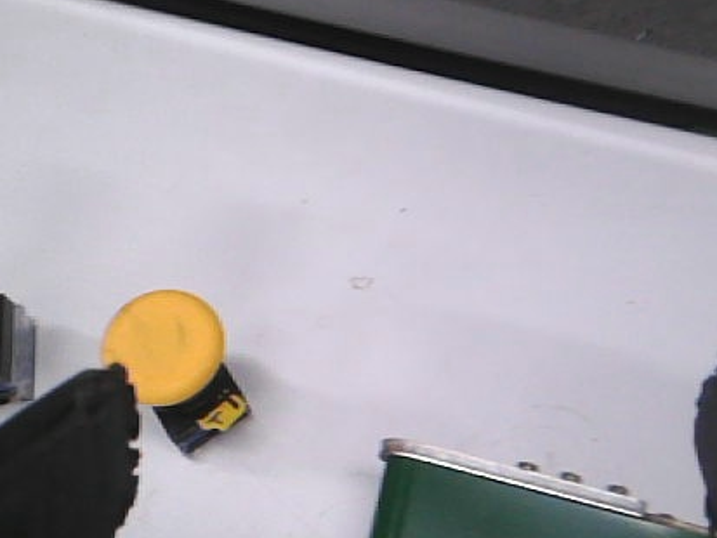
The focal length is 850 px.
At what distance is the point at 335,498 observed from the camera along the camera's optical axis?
0.327m

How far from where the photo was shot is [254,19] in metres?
0.426

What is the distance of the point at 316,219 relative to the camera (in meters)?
0.379

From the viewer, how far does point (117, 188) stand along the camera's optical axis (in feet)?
1.268

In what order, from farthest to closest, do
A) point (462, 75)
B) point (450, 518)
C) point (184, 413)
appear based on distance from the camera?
point (462, 75) > point (184, 413) > point (450, 518)

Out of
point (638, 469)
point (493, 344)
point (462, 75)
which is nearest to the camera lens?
point (638, 469)

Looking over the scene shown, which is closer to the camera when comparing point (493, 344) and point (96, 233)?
point (493, 344)

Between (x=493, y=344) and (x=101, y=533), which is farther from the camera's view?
(x=493, y=344)

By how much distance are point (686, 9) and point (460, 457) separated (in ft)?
0.642

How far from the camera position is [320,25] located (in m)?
0.422

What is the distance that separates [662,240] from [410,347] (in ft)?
0.407

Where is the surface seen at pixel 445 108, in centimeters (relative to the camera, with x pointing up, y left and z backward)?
(7.7, -4.2, -40.4)

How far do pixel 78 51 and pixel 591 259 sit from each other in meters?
0.263

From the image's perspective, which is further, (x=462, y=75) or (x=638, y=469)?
(x=462, y=75)

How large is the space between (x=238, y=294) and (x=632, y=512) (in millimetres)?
182

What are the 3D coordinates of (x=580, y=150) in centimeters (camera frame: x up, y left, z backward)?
(5.6, -10.5, -39.3)

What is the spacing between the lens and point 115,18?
0.428m

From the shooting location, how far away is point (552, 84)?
40.6 cm

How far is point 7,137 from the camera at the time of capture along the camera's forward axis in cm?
39.9

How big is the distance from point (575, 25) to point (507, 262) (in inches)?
4.14

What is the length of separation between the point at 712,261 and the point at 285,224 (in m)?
0.189

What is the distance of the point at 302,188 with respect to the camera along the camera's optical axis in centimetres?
38.5

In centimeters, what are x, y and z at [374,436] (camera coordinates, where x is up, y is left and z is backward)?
(-6.5, -0.6, -33.7)
